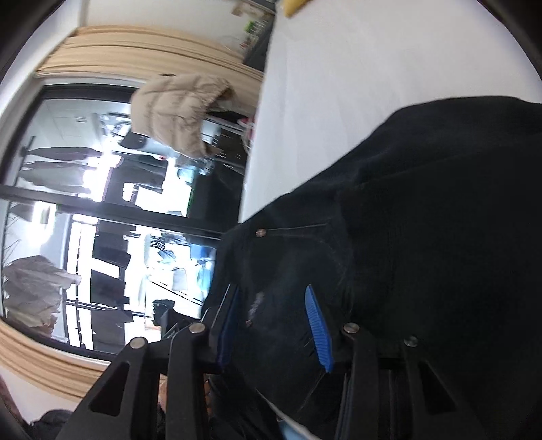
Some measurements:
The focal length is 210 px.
Question: How much distance separates the camera from pixel (138, 309)?
1. 2.92 meters
2. 2.01 meters
Answer: 2

Question: What distance is pixel (121, 263) from the camera at?
1. 1.88 meters
2. 1.15 meters
Answer: 1

Question: Tell me the distance from the camera to pixel (196, 259).
1. 2.33 meters
2. 3.77 meters
Answer: 1

Question: How far back from the lens is pixel (137, 307)?
1. 2.00 meters
2. 1.42 meters
Answer: 1

Question: How far off is pixel (196, 259) from pixel (121, 263)?
1. 0.93 meters
2. 1.92 meters
Answer: 1

Question: is pixel (202, 263) further away than 5 meters from cam
1. No
2. Yes
Answer: 1

Question: Let me know whether pixel (350, 278) is farther from the camera than 0.3 meters.
1. Yes
2. No
Answer: 2

